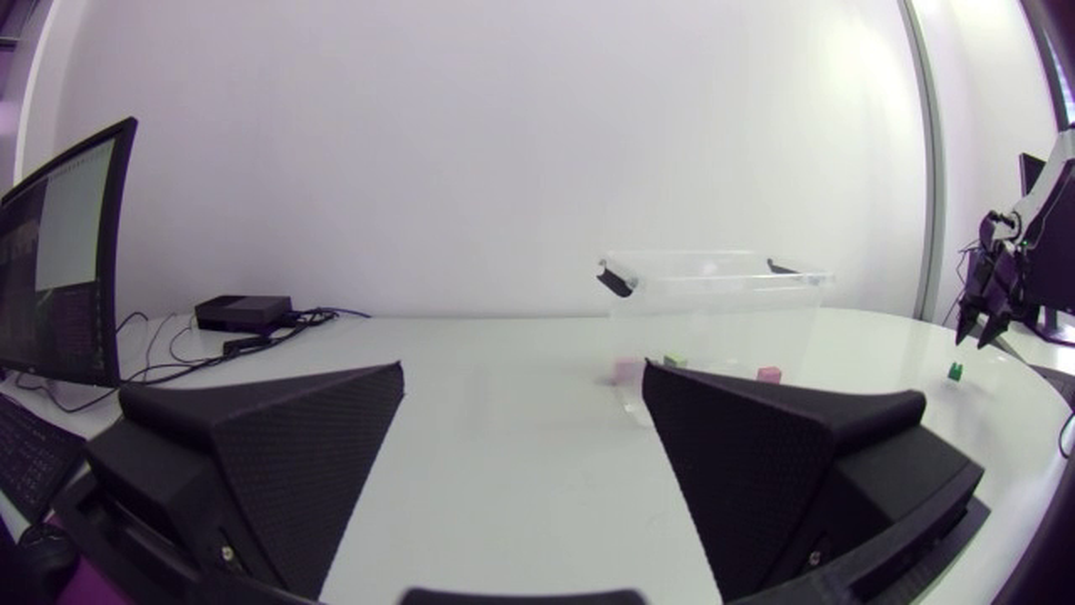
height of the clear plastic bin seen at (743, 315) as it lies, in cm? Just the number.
17.7
